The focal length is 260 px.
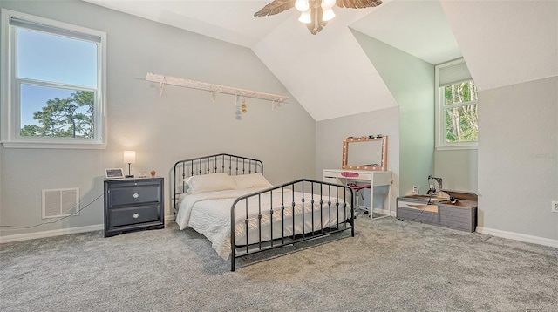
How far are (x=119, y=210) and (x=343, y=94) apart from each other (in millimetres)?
4051

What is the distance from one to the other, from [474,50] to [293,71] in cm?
280

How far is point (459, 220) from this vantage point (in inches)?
139

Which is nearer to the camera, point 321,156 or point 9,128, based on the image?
point 9,128

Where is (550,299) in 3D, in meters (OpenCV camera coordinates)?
(1.91, 1.01, 1.82)

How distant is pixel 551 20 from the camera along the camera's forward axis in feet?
8.38

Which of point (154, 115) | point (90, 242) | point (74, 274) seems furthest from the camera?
point (154, 115)

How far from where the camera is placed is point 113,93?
3664mm

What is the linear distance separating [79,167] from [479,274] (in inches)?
182

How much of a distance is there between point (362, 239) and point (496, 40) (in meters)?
2.75

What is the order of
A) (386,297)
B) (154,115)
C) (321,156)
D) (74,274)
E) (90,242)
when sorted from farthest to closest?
1. (321,156)
2. (154,115)
3. (90,242)
4. (74,274)
5. (386,297)

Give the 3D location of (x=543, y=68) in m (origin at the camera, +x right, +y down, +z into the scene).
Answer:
(2.96, -0.98, 2.89)

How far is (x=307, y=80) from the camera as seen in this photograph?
500cm

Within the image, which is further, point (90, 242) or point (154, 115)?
point (154, 115)

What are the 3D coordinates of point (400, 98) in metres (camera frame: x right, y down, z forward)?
(2.08, -0.98, 4.43)

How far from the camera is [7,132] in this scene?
304 centimetres

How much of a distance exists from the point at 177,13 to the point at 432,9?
3463mm

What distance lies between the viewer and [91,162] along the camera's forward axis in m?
3.53

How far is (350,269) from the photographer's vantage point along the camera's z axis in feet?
7.48

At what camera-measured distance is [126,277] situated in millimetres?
2148

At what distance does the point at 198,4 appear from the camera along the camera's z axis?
355cm

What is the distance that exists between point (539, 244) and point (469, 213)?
0.70m

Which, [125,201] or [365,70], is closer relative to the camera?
[125,201]
